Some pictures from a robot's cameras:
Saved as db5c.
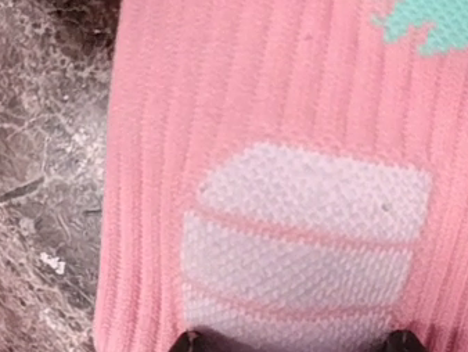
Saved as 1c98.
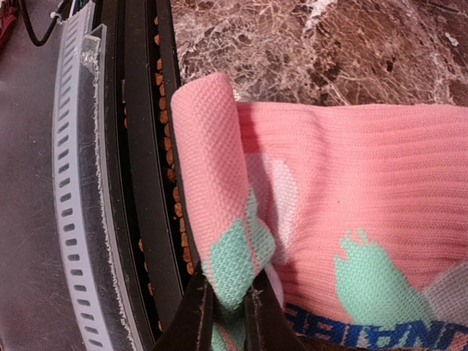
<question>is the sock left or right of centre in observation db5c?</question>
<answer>Right.</answer>
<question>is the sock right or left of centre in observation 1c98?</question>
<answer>Right.</answer>
